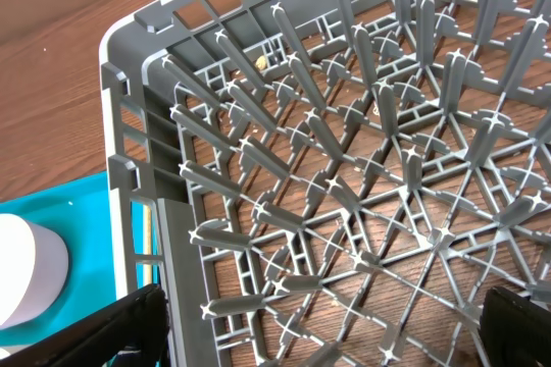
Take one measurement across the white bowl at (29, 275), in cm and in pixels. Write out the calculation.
Actual size ≈ 9.3 cm
Edge pixels: (34, 224), (34, 317)
Size in the image = 317 - 224 = 93 px
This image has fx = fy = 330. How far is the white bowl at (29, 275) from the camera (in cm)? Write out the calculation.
Depth = focal length · actual size / size in the image = 330 · 9.3 / 93 = 33.0 cm
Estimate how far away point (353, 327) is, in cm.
27.3
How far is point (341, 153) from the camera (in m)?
0.296
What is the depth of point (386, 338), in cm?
20.4
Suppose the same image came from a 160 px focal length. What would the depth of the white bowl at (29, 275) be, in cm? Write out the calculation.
Depth = focal length · actual size / size in the image = 160 · 9.3 / 93 = 16.0 cm
